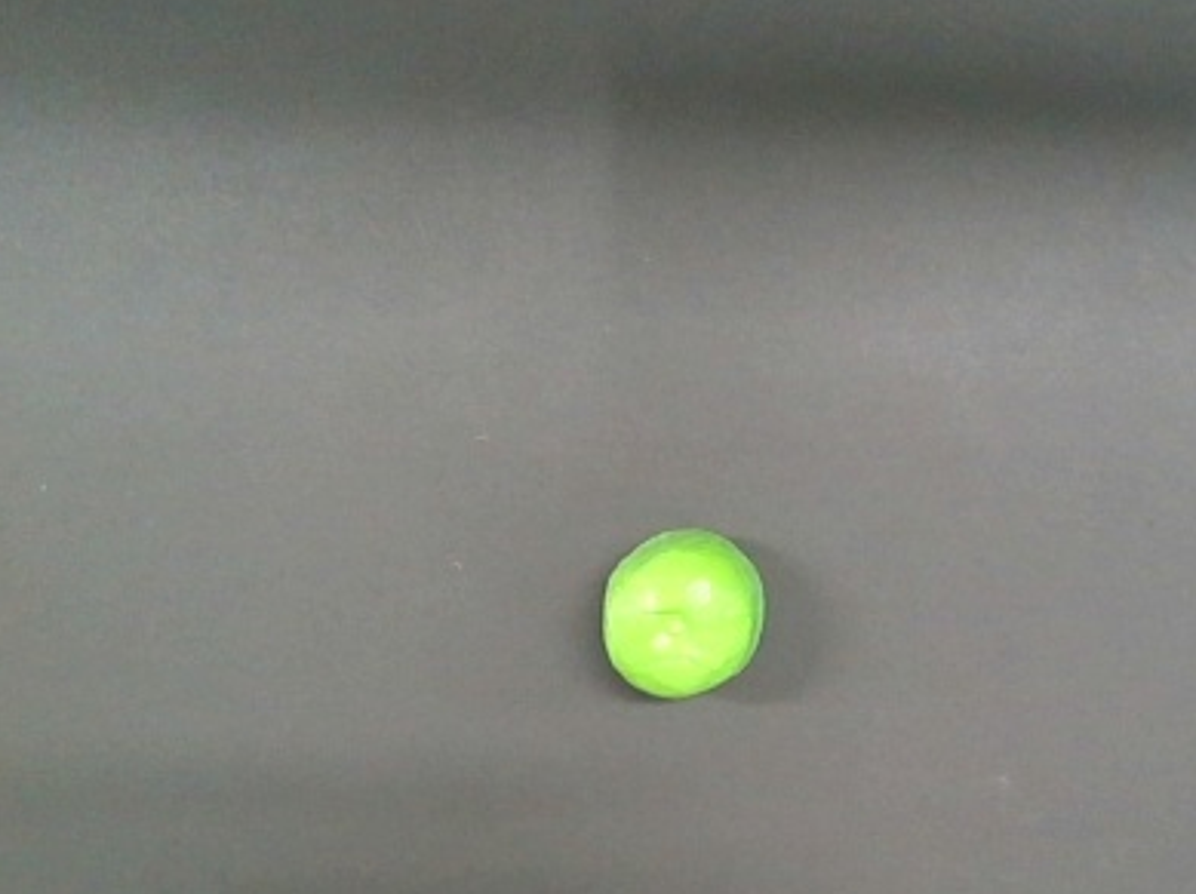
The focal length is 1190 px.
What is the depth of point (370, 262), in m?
0.57
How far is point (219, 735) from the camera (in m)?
0.60
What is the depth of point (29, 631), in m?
0.59
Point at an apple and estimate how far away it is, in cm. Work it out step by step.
Pixel: (684, 615)
Edge pixels: (684, 529), (684, 698)
Apparent size = 698 - 529 = 169 px
Actual size: about 7.6 cm
Depth = focal length * actual size / apparent size = 1190 * 7.6 / 169 = 53.5 cm
